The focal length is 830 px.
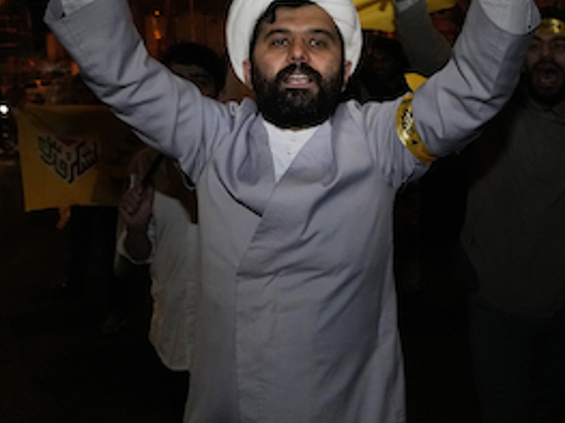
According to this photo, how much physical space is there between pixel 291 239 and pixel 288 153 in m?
0.29

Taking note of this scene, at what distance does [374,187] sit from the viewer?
2328 millimetres

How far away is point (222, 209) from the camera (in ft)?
7.78

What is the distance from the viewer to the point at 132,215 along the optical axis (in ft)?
11.0

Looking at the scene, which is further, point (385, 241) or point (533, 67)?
point (533, 67)

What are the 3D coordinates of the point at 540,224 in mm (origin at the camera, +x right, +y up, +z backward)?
(937, -45, -2965)

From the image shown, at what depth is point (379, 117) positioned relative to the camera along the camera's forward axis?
240 cm

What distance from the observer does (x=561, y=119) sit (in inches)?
120

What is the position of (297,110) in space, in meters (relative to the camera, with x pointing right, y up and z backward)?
(0.04, 0.29, -2.34)

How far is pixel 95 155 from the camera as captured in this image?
6602mm

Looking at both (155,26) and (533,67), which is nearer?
(533,67)

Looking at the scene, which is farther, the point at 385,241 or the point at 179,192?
the point at 179,192

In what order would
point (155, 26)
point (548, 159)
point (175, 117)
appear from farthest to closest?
point (155, 26)
point (548, 159)
point (175, 117)

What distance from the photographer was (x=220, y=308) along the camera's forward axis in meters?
2.37

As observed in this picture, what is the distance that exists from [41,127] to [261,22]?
4477 millimetres

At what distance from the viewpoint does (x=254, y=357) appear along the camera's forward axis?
2253 millimetres

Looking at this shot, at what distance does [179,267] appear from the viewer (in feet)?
10.9

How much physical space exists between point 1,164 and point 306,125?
1690 centimetres

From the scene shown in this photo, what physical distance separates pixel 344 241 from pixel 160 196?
130 cm

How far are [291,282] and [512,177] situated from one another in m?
1.19

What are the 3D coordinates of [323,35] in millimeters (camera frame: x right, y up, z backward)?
(122, 527, -2432)

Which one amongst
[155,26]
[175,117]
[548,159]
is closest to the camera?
[175,117]

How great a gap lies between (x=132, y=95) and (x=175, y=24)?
4657 cm
